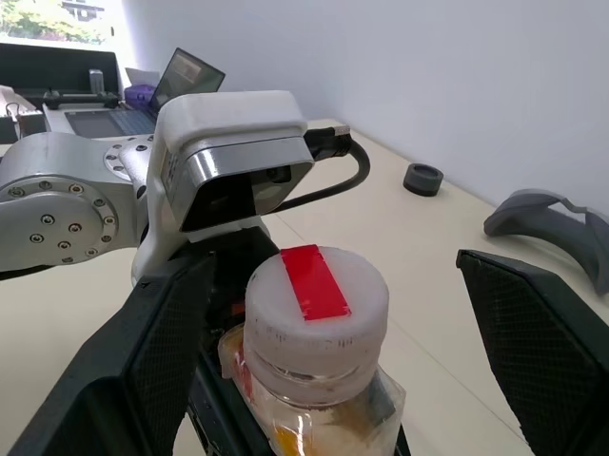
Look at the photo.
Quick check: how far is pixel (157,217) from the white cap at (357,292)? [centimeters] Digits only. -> 8.3
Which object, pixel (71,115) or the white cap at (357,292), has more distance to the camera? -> pixel (71,115)
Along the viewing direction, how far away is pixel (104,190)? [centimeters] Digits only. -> 18.8
